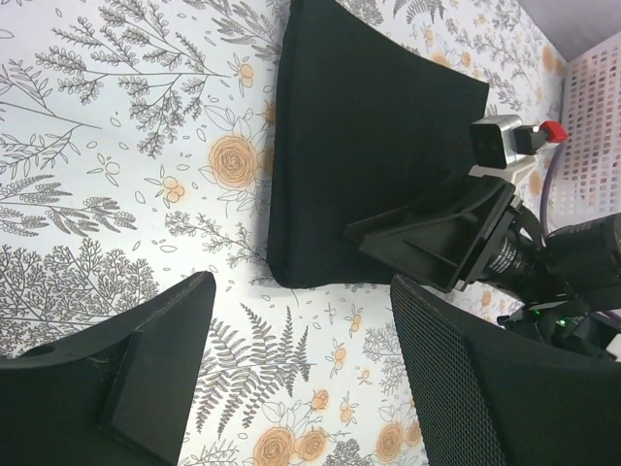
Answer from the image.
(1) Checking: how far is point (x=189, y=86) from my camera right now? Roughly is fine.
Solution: Approximately 10 in.
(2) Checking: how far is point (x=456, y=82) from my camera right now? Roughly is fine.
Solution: Approximately 17 in.
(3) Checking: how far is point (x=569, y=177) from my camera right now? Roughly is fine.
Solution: Approximately 23 in.
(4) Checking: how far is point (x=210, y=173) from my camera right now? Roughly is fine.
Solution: Approximately 11 in.
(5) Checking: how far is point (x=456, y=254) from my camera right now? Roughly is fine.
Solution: Approximately 12 in.
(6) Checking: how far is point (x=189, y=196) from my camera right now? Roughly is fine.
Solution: Approximately 11 in.
